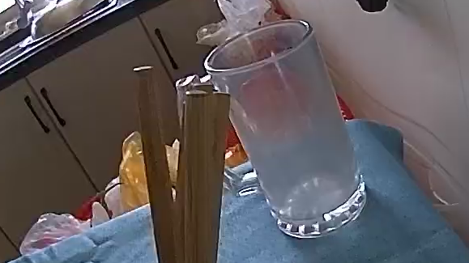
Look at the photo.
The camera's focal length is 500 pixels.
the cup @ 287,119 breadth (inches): 2.9
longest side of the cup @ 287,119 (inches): 6.5
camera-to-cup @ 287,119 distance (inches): 13.1
